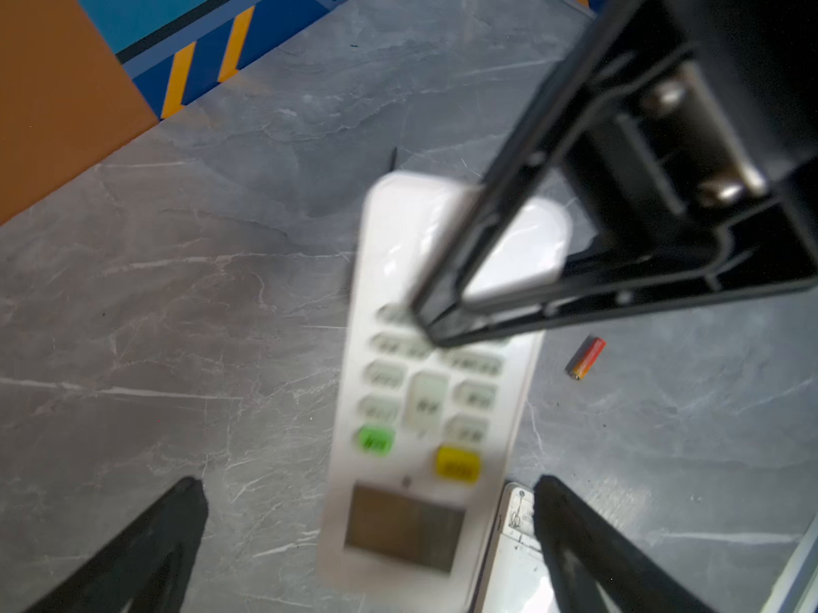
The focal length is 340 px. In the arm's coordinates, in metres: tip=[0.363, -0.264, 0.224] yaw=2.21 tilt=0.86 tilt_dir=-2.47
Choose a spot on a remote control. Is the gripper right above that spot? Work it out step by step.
Remote control: pixel (422, 424)
Spot straight below the gripper: (369, 493)
Offset right in the image ≈ 0.016 m
Offset up in the image ≈ 0.018 m
Image right, in the arm's axes = (cos(yaw), sin(yaw)) = (cos(2.21), sin(2.21)) = (-0.597, 0.803)
Image up, in the arm's axes = (-sin(yaw), cos(yaw)) = (-0.803, -0.597)
Move = offset right · image right + offset up · image up = 0.016 · (-0.597, 0.803) + 0.018 · (-0.803, -0.597) = (-0.024, 0.002) m
Goal = tip + move = (0.363, -0.264) + (-0.024, 0.002) = (0.339, -0.262) m
Distance to move = √((-0.024)² + 0.002²) = 0.024 m
Lined up (within 0.02 m)? 0.024 ≥ 0.02, so no
